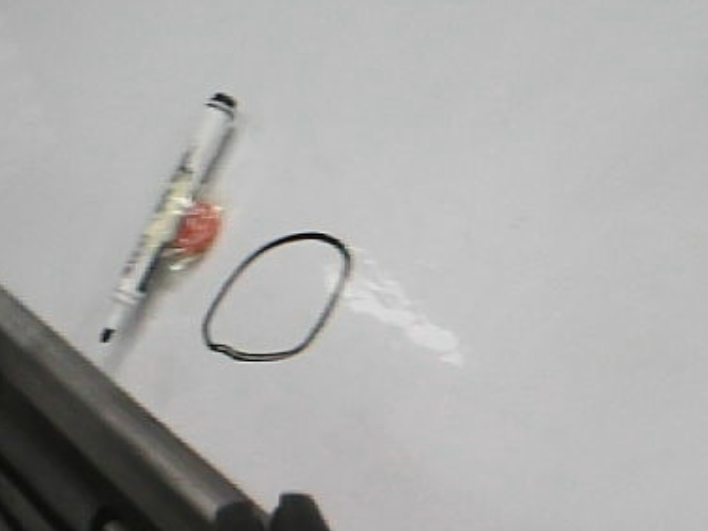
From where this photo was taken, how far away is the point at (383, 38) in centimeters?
Somewhere near 45.0 centimeters.

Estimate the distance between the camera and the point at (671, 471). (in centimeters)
Around 31.3 centimeters.

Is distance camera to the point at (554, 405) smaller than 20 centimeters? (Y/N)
N.

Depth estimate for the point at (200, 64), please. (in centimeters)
The point at (200, 64) sits about 51.2 centimeters away.

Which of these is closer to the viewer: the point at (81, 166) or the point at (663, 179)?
The closer one is the point at (663, 179).

